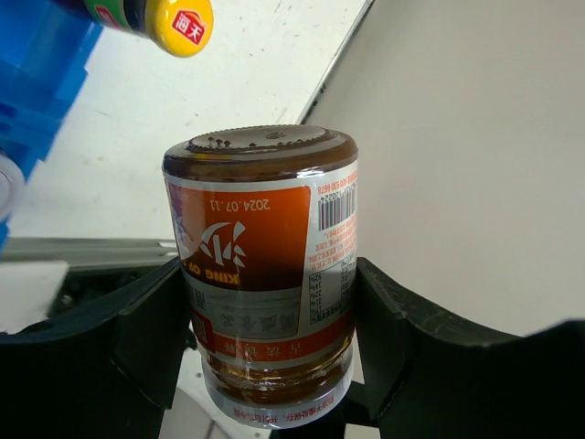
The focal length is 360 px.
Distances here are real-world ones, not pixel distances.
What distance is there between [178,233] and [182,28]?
0.118m

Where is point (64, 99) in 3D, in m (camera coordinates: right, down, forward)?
(-0.173, -0.097, 0.278)

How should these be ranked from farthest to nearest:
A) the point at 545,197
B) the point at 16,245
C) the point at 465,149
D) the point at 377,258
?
the point at 377,258 > the point at 465,149 > the point at 545,197 > the point at 16,245

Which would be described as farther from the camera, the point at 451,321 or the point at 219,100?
the point at 219,100

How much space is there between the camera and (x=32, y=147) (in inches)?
11.07

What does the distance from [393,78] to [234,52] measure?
36.5 centimetres

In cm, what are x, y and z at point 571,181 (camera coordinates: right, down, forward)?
(44.2, -6.4, 54.7)

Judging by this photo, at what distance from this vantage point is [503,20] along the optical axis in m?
0.604

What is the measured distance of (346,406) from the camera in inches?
8.95

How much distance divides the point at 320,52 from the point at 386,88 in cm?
17.4

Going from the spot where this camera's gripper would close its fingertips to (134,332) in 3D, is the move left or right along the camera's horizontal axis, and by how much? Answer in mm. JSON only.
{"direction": "left", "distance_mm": 33}

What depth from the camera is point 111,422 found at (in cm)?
8.0

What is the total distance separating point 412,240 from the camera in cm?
65.5

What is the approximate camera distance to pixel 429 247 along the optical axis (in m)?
0.641

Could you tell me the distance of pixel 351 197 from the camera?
0.106 meters

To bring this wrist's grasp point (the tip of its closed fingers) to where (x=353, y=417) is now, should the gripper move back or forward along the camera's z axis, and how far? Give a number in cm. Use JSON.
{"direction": "forward", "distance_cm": 8.3}

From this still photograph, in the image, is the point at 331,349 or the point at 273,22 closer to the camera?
the point at 331,349

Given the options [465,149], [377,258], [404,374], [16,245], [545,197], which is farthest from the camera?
[377,258]

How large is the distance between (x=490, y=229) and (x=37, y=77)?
0.637 meters

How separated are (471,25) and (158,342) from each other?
2.444 feet

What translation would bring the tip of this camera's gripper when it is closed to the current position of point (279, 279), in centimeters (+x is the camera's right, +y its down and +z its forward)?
(0.4, -0.1, -4.9)

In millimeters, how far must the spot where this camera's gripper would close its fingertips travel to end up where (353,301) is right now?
39

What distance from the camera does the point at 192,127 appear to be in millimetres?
473

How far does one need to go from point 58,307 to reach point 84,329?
18.78 inches

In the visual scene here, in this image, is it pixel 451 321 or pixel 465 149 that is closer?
pixel 451 321

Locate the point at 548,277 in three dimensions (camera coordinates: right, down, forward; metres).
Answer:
(0.410, 0.085, 0.553)

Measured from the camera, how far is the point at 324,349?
0.117 m
